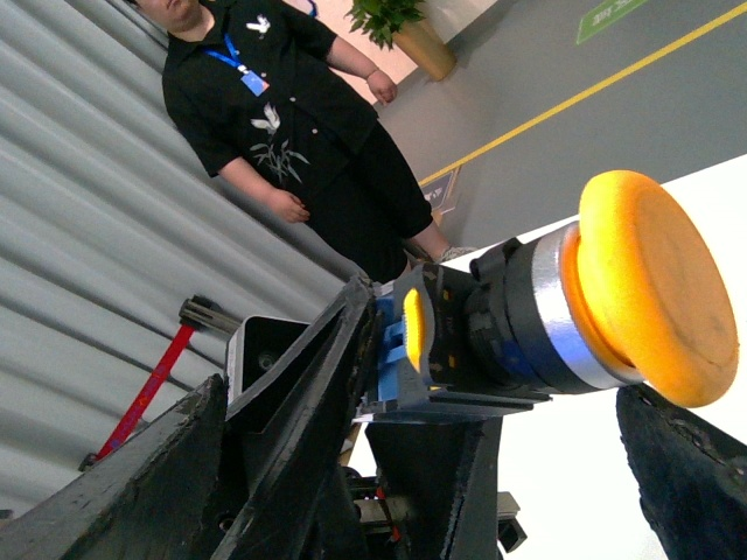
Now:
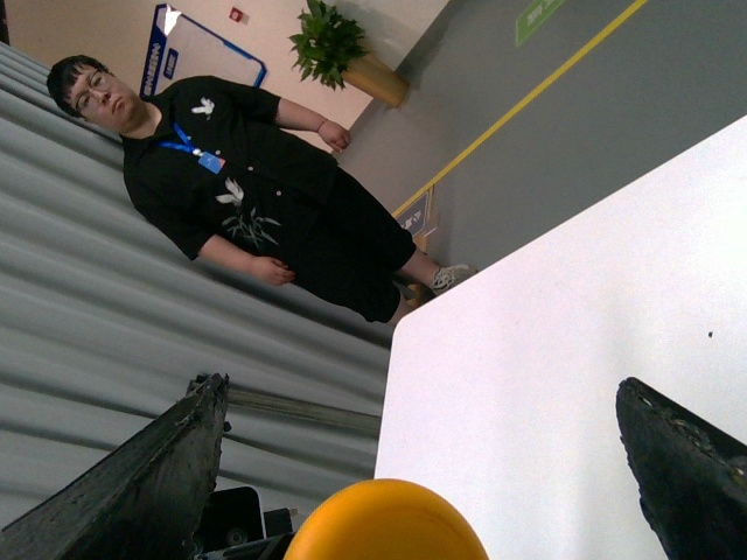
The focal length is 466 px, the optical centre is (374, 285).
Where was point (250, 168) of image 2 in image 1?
[292, 99]
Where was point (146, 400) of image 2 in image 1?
[139, 307]
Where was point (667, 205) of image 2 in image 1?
[727, 198]
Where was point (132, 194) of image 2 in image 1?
[167, 95]
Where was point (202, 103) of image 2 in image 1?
[258, 20]
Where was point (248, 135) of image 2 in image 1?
[296, 65]
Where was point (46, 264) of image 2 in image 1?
[66, 147]
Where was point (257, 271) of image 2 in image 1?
[273, 203]
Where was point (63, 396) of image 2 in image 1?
[58, 282]
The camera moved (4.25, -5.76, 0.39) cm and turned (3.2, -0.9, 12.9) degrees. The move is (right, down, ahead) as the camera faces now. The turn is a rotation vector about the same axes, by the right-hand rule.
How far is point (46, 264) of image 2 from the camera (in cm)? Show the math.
Same point in image 1: (66, 147)
Lens distortion: small
Corrected for the turn = (66, 147) rotated by (-3.2, 0.9, -12.9) degrees = (60, 245)
Disparity in y = 245 - 264 = -19 px
Pixels from centre = 245 - 285 = -40 px
Depth = (focal length * move down - pixels from centre * move ahead) / disparity = (466 * (-5.76) - (-40) * 0.39) / (-19) = (-2684.16 - (-15.6)) / (-19) = -2668.56 / (-19) = 140.5 cm
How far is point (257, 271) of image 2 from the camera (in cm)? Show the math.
Same point in image 1: (273, 203)
Lens distortion: small
Corrected for the turn = (273, 203) rotated by (-3.2, 0.9, -12.9) degrees = (269, 253)
Disparity in y = 253 - 271 = -18 px
Pixels from centre = 253 - 285 = -32 px
Depth = (focal length * move down - pixels from centre * move ahead) / disparity = (466 * (-5.76) - (-32) * 0.39) / (-18) = (-2684.16 - (-12.48)) / (-18) = -2671.68 / (-18) = 148.4 cm
